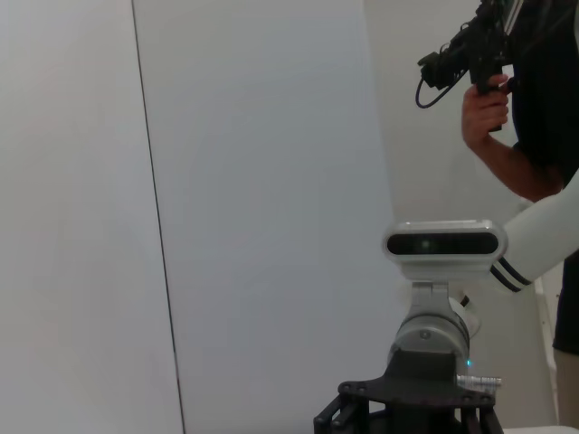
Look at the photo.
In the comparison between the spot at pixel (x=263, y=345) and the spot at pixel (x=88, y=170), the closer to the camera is the spot at pixel (x=88, y=170).
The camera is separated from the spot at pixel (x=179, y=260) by 33.6 inches.
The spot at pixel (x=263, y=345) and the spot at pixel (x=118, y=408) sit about 8.9 inches from each other.
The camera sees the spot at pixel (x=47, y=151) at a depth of 25.3 inches.
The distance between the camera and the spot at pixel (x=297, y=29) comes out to 34.4 inches.
